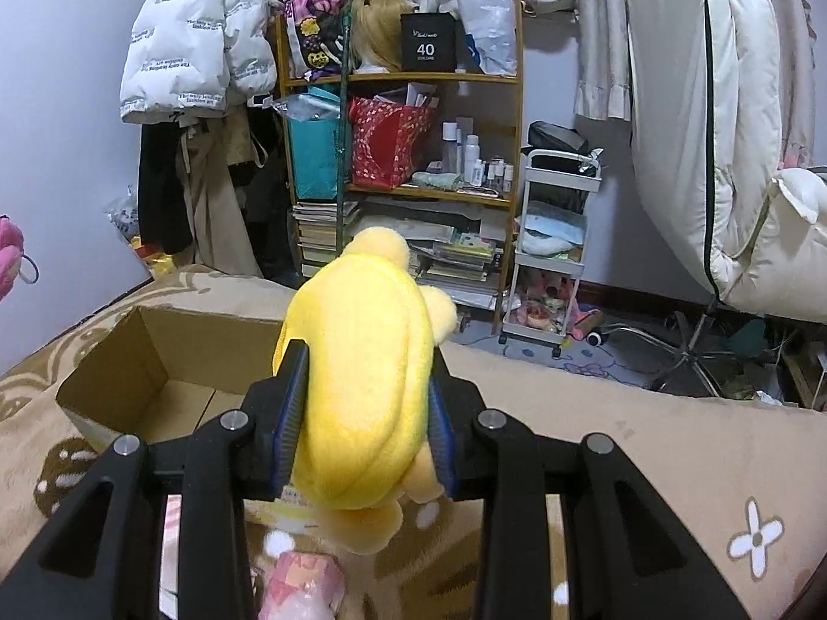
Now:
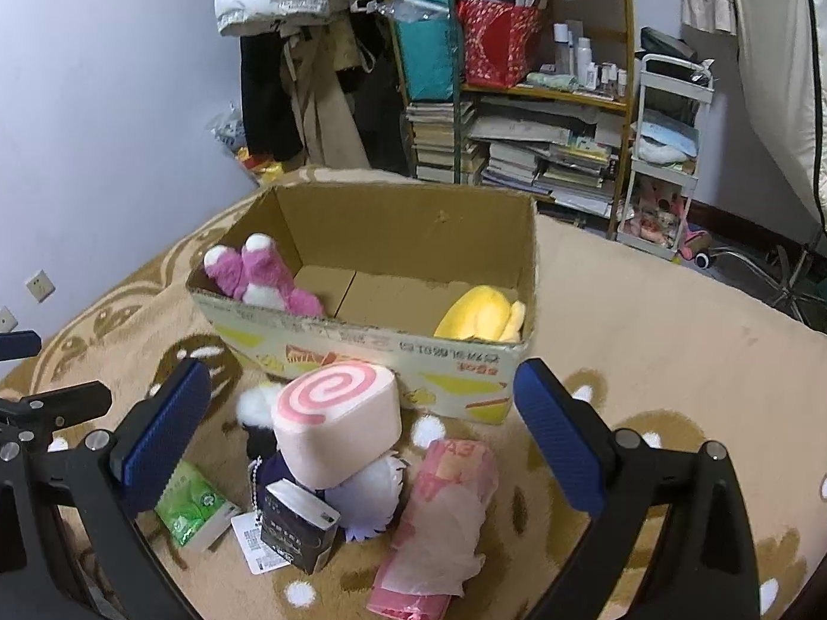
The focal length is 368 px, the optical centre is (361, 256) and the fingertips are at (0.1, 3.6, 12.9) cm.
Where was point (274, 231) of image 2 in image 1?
[140, 347]
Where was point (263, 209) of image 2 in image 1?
[129, 327]
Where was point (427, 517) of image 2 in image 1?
out of view
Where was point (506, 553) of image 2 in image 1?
out of view
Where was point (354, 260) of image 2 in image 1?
[214, 380]
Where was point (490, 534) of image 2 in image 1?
out of view
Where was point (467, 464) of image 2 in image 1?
[312, 575]
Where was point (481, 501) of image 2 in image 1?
[328, 607]
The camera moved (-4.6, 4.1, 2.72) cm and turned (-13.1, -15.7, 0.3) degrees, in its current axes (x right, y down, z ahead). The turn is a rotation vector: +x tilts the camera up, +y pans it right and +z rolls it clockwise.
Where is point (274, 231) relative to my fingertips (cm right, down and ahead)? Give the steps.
Match in image 1: (140, 347)
Lens distortion: too large to triangulate
Depth ~ 36.1 cm
Right of the camera ~ -8.7 cm
Down from the camera ~ -2.5 cm
From the fingertips = (right, down, depth) - fingertips = (-8.7, -2.5, 36.1) - (0.1, 3.6, 12.9) = (-8.8, -6.1, 23.2) cm
Between the fingers? no
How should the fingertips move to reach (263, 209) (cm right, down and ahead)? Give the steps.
Match in image 1: (129, 327)
Lens distortion: too large to triangulate
Depth ~ 34.1 cm
Right of the camera ~ -9.4 cm
Down from the camera ~ -4.5 cm
From the fingertips = (right, down, depth) - fingertips = (-9.4, -4.5, 34.1) - (0.1, 3.6, 12.9) = (-9.5, -8.1, 21.2) cm
Between the fingers? no
